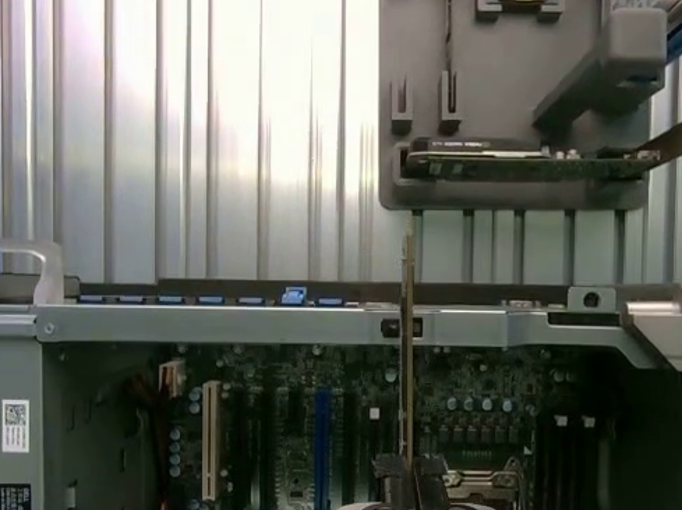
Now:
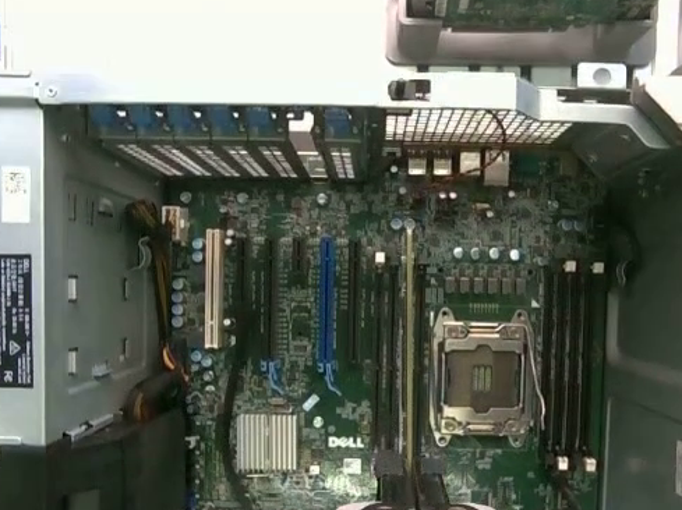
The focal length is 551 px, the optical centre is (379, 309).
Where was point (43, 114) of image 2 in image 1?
[42, 348]
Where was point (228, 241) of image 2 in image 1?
[224, 395]
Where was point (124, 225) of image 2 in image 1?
[121, 400]
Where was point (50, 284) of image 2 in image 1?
[50, 503]
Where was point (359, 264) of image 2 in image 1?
[354, 413]
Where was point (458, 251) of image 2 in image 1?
[451, 401]
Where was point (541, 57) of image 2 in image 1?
[535, 202]
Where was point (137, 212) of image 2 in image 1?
[134, 391]
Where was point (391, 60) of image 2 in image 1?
[385, 205]
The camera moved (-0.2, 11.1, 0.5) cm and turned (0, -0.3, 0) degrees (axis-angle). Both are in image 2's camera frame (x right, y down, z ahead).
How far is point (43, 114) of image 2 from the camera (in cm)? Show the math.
Same point in image 1: (42, 348)
Lens distortion: small
With the camera's turn undone = (42, 348) rotated by (0, 0.3, 0) degrees = (46, 348)
Parallax in y = 348 - 114 = 234 px
Pixels from centre = 348 - 309 = 39 px
Depth = (focal length × move down - pixels from centre × move ahead) / parallax = (551 × 11.1 - 39 × 0.5) / 234 = (6116.1 - 19.5) / 234 = 6096.6 / 234 = 26.1 cm
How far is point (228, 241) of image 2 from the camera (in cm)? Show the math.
Same point in image 1: (224, 395)
Lens distortion: small
With the camera's turn undone = (224, 395) rotated by (0, 0.3, 0) degrees = (227, 395)
Parallax in y = 395 - 241 = 154 px
Pixels from centre = 395 - 309 = 86 px
Depth = (focal length × move down - pixels from centre × move ahead) / parallax = (551 × 11.1 - 86 × 0.5) / 154 = (6116.1 - 43) / 154 = 6073.1 / 154 = 39.4 cm
